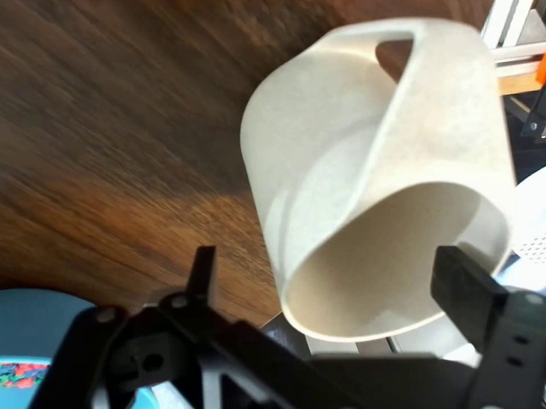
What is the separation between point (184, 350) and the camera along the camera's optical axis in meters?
0.103

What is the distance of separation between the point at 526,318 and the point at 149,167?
0.171 metres

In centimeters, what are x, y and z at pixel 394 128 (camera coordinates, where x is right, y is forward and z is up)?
(3.1, 11.0, 2.0)

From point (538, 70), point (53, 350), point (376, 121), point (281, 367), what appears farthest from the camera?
point (538, 70)

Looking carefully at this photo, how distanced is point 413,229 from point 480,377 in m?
0.098

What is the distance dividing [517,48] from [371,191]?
17.87 inches

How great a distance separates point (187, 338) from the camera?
0.325 ft

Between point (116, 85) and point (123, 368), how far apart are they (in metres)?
0.123

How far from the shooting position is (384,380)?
91 mm

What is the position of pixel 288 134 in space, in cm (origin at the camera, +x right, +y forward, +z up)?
(0.5, 14.9, 2.5)

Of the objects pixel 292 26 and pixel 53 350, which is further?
pixel 53 350

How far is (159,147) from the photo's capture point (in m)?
0.206

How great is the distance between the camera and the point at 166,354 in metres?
0.113

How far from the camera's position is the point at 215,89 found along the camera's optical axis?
0.191m

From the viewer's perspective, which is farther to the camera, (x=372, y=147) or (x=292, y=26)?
(x=292, y=26)

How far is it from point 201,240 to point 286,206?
136mm

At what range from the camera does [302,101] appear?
0.155 metres

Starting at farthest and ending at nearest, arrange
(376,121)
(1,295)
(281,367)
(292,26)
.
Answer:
(1,295)
(292,26)
(376,121)
(281,367)

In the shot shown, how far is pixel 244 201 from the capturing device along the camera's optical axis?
9.60 inches

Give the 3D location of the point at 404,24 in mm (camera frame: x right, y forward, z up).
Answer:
(38, 124, 52)

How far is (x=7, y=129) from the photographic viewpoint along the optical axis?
18.2 cm

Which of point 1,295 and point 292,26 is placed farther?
point 1,295

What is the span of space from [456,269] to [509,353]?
0.059 m
